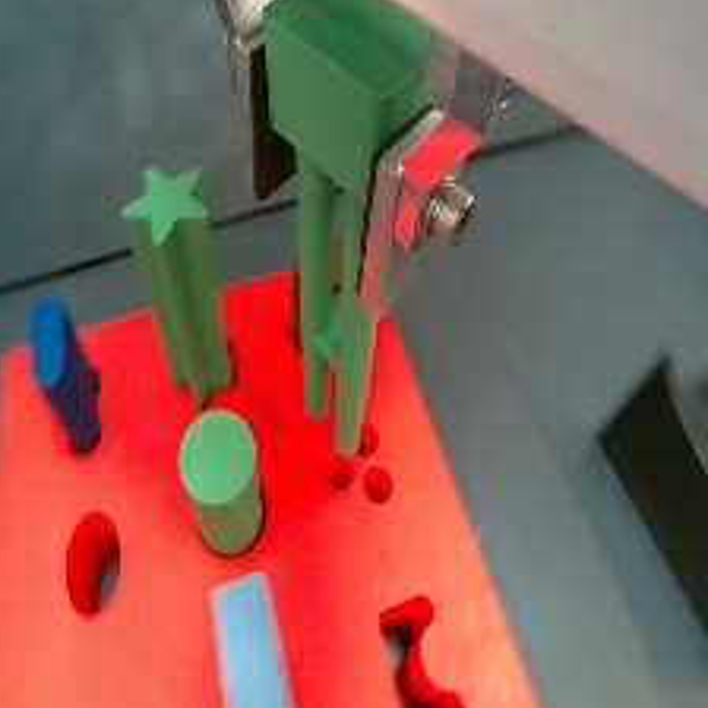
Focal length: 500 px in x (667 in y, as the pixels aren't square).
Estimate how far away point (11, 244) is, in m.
0.368
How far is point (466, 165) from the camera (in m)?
0.438
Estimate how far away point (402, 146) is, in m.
0.114
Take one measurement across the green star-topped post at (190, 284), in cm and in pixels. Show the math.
True size ≈ 3.2 cm
Edges: (151, 292), (216, 279)
Size in the image = sqrt((216 - 151)^2 + (292 - 279)^2) = 66 px
